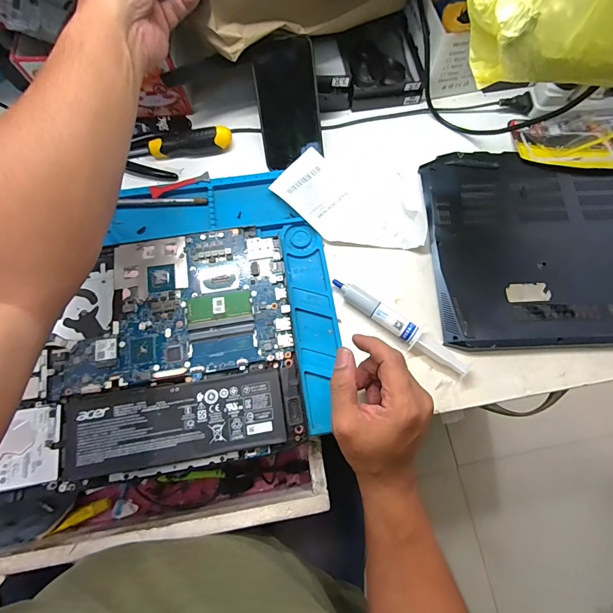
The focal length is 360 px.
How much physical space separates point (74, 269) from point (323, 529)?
45.6 cm

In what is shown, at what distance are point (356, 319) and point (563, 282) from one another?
241 mm

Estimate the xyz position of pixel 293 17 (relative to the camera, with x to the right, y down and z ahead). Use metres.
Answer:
(-0.015, -0.337, 0.401)

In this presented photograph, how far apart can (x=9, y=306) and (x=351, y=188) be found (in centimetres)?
35.9

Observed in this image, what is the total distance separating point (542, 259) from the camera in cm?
40.9

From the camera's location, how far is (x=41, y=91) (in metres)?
0.268

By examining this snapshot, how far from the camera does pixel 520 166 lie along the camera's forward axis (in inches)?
17.46

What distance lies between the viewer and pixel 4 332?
239 millimetres

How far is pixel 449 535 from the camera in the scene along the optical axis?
0.972 m

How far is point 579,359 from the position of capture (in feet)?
1.277

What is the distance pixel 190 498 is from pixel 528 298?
461mm

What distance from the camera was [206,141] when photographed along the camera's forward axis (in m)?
0.456

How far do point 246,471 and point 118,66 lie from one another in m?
0.438

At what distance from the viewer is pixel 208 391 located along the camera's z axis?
1.211 feet

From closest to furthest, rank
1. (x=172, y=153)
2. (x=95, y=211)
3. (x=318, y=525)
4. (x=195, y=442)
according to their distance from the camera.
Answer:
(x=95, y=211) < (x=195, y=442) < (x=172, y=153) < (x=318, y=525)

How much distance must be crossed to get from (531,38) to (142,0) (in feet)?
1.047

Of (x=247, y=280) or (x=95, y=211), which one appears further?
(x=247, y=280)

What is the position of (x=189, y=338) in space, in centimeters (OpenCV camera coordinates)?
(-12.2, 3.2, 38.6)

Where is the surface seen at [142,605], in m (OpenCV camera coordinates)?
(-0.119, 0.217, 0.277)

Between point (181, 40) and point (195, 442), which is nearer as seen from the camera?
point (195, 442)

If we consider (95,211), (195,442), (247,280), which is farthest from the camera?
(247,280)

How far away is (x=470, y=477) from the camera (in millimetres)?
1010
